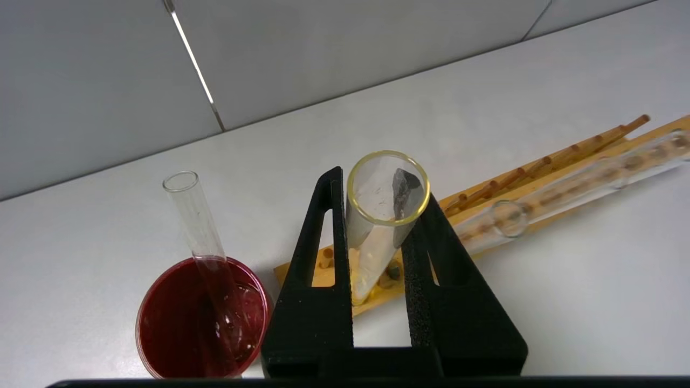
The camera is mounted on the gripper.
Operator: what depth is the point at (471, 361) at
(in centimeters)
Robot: 6.5 cm.
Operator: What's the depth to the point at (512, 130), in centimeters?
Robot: 39.8 cm.
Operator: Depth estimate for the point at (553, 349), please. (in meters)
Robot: 0.313 m.
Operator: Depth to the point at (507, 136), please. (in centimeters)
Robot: 39.4 cm.
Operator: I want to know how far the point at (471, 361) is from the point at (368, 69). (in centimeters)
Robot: 34.8 cm.
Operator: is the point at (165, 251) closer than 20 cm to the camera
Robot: No.
